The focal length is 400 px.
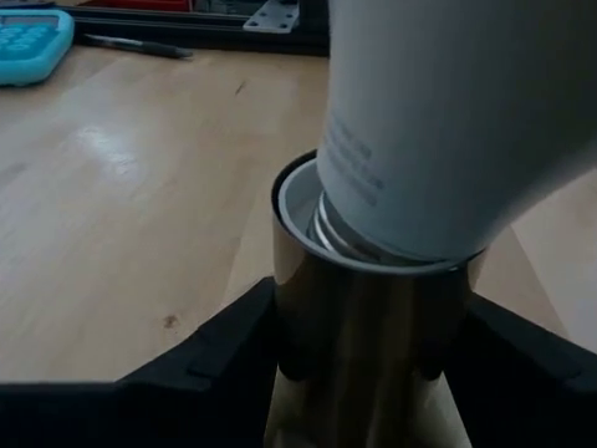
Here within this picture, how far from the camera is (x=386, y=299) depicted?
65mm

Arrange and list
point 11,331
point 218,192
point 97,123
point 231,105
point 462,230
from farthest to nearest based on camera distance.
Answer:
1. point 231,105
2. point 97,123
3. point 218,192
4. point 11,331
5. point 462,230

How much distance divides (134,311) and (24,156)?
0.492 ft

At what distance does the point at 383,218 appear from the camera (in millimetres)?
60

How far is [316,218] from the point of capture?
7.3 centimetres

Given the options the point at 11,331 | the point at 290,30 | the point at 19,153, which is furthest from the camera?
the point at 290,30

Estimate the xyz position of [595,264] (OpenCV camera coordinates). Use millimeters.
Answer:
(132, 18, 171)

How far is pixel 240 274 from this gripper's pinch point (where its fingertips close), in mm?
67

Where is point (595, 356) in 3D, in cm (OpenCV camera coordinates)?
(4.9, 2.2, 6.3)

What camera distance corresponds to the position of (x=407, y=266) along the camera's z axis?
65 millimetres

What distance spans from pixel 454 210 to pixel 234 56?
0.400 meters

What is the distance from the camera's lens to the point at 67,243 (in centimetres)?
17.7

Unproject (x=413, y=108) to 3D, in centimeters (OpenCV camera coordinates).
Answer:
(1.4, -1.4, 4.8)

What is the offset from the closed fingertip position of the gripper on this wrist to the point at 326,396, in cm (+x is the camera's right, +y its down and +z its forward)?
(-1.0, 1.7, -2.3)

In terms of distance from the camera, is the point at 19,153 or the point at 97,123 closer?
the point at 19,153

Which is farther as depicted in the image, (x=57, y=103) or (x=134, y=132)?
(x=57, y=103)

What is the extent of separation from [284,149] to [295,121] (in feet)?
0.148

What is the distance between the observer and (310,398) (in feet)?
0.293

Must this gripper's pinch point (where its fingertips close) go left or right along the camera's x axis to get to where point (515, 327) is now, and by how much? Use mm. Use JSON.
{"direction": "right", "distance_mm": 25}

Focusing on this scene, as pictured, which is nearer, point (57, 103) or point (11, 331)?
point (11, 331)

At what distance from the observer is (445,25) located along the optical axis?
0.041m

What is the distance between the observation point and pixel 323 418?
0.091m

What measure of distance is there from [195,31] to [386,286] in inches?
16.76

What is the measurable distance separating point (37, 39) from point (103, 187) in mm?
215

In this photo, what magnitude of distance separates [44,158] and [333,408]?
0.225 meters

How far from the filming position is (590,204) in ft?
0.684

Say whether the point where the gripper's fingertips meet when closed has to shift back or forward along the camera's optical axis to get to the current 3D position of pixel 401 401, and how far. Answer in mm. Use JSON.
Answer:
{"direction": "back", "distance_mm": 23}
